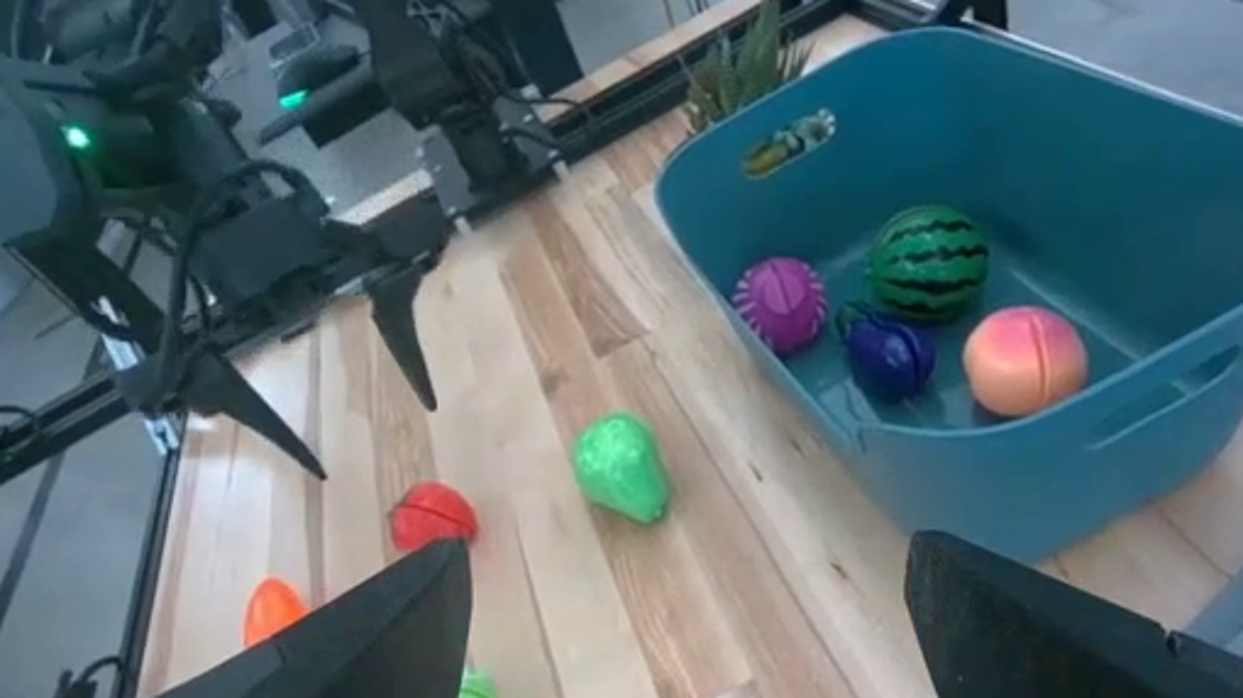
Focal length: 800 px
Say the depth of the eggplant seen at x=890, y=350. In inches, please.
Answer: 16.1 in
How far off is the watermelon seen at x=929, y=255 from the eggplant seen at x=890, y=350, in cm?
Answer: 5.7 cm
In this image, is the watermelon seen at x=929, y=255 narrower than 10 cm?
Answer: yes
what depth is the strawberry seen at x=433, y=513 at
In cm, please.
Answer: 45.6 cm
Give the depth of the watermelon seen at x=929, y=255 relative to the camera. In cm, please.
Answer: 41.6 cm
